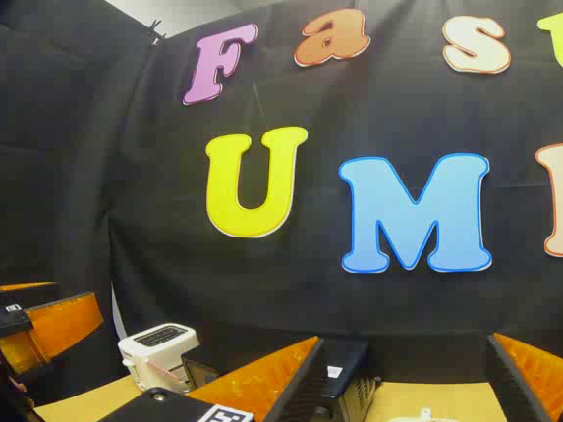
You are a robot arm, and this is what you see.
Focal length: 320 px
| distance between the spot at (306, 201) and the spot at (328, 155) (mm) | 133 |
| lens-to-spot at (318, 234) distance (mm) | 721 |
| the spot at (281, 339) compared to the spot at (253, 254), nearer | spot at (281, 339) |
| the spot at (318, 234) distance from the spot at (437, 248) (mm) | 272 |
| the spot at (437, 248)/the spot at (328, 155) farther from lens | spot at (328, 155) |
| the spot at (306, 201) z-depth (mm) | 738 |
| estimated 3D distance, the spot at (253, 254) to the spot at (281, 339) (mm) | 252 |
